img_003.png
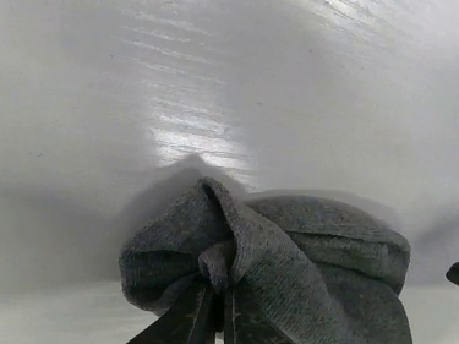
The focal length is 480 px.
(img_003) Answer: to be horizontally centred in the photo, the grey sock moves left.
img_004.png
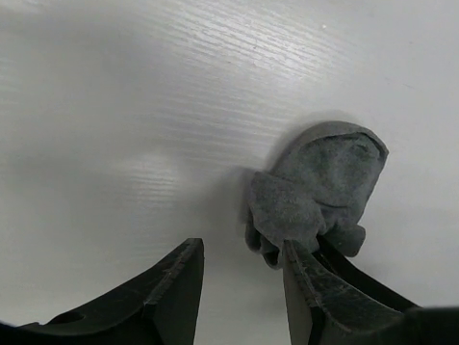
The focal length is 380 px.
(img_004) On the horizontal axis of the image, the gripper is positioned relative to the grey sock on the left.
